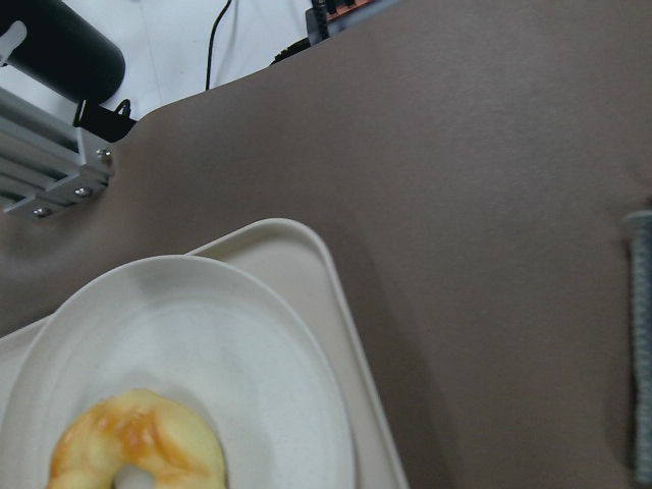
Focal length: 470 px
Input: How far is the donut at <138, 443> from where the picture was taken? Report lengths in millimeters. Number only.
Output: 213
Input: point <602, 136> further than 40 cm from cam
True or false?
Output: false
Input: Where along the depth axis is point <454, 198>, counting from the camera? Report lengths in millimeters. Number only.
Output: 233
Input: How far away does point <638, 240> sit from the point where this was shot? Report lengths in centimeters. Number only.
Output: 20.1
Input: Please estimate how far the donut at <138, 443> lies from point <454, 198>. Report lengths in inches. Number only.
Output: 7.4
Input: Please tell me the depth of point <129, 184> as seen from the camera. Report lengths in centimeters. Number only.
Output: 29.8
